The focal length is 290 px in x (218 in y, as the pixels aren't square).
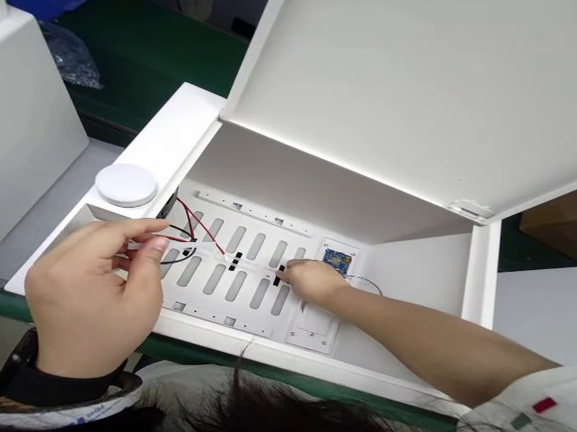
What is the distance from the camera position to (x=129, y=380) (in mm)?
182

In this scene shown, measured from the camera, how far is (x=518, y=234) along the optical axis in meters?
0.809

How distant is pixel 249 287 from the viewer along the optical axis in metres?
0.490

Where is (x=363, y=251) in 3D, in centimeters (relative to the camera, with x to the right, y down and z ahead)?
(14.5, 9.4, 60.3)

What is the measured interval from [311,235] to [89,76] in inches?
22.46

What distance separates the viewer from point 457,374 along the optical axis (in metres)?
0.229

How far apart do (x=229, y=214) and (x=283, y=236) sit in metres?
0.114

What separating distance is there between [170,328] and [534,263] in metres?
0.907

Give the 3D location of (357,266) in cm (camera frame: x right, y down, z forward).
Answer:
(13.1, 13.2, 58.5)

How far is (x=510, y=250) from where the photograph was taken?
802 mm

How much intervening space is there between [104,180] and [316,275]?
1.054 ft

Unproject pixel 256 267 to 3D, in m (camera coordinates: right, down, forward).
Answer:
(-0.058, 0.122, 0.509)

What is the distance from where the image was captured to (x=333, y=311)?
0.377 metres

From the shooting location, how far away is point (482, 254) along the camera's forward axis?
1.225 ft

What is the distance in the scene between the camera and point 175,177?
26.3cm

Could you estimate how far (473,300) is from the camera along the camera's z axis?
342 millimetres
